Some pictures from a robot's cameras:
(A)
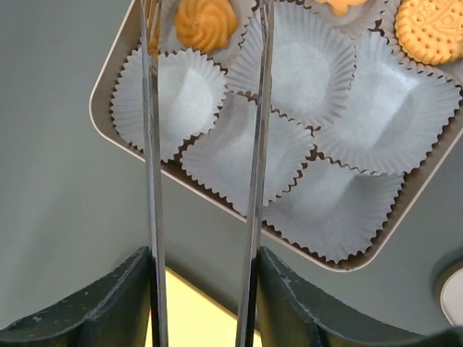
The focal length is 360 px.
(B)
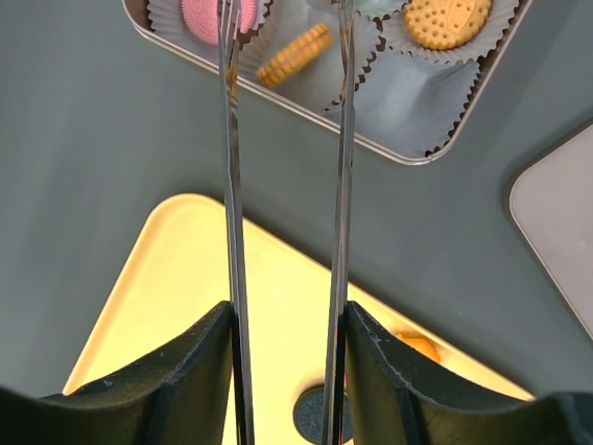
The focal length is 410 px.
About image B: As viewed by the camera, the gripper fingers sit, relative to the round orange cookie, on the left.
